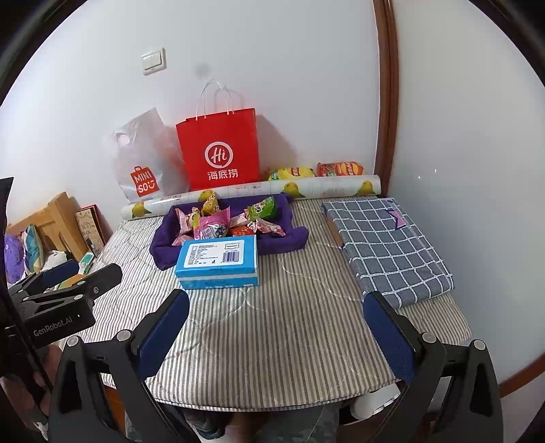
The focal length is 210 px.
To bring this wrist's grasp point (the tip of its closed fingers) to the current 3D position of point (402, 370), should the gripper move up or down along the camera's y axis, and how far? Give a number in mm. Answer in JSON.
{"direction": "down", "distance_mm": 22}

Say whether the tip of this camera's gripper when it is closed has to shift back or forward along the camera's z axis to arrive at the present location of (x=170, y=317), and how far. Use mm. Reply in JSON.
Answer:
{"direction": "back", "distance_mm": 42}

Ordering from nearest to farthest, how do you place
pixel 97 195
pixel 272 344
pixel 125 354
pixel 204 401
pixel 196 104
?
pixel 125 354 → pixel 204 401 → pixel 272 344 → pixel 196 104 → pixel 97 195

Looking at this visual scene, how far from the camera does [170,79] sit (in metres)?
0.489

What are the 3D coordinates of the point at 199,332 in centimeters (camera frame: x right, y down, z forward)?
(-13.2, 17.1, 31.1)

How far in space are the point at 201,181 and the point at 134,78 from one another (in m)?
0.484

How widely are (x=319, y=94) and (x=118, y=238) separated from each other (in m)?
0.809

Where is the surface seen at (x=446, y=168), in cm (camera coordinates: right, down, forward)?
(46.3, -17.2, 41.3)

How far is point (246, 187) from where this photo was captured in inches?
23.27

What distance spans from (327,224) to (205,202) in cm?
33.6

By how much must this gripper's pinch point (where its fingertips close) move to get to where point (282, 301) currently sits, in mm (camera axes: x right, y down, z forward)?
(10, 87, 231)

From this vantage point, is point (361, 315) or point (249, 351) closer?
point (249, 351)

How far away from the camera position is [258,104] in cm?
59.1

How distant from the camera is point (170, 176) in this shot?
0.579 metres

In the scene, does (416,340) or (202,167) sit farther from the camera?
(202,167)

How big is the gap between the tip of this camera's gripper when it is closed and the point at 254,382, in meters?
0.218

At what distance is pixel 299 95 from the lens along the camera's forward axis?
22.91 inches

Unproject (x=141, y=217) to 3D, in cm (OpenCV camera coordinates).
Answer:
(-45.2, -4.8, 59.6)

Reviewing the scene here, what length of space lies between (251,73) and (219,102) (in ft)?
0.463

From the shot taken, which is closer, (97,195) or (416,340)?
(416,340)

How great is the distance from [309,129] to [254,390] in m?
0.734

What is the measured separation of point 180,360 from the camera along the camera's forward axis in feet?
0.876

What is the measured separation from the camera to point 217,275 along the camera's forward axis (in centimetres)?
36.1

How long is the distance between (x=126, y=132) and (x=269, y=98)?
1.493ft

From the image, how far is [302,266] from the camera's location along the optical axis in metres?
0.425

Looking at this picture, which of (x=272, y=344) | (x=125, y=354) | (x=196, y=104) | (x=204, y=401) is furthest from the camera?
(x=196, y=104)

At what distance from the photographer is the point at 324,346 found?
0.287 metres
